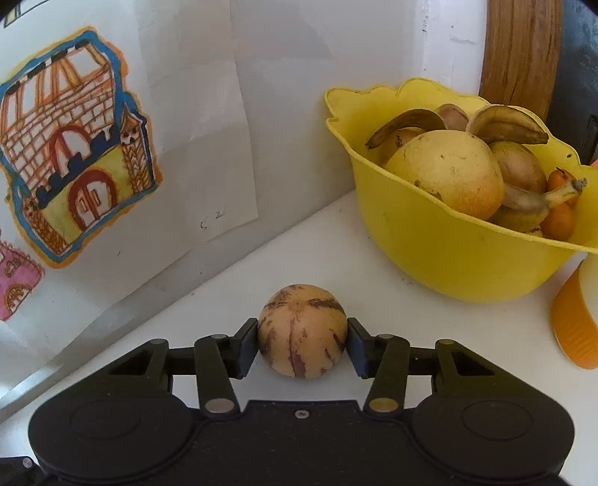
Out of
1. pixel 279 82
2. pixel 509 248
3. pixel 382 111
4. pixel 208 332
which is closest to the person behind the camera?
pixel 509 248

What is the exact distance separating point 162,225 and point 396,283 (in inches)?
6.07

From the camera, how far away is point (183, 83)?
0.11 m

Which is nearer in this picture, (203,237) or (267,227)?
(203,237)

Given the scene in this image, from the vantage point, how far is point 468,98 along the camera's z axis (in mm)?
193

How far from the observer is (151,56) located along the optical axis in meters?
0.09

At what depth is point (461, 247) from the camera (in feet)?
0.37

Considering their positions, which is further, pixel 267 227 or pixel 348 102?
pixel 267 227

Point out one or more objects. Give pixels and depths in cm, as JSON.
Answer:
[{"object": "striped fruit", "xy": [301, 331], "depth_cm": 12.3}]

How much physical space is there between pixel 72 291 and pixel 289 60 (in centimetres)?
18.6

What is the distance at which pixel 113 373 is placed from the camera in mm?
61

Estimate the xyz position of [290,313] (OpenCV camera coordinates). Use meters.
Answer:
(-0.005, 0.025, 0.125)

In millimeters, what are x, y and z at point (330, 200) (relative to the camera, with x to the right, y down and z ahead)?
(25, -51, 242)

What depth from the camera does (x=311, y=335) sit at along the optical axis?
4.84 inches

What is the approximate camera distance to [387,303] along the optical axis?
176mm

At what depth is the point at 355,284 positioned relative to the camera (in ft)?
0.61

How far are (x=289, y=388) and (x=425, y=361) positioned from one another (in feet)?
0.28

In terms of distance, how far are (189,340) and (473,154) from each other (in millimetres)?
189
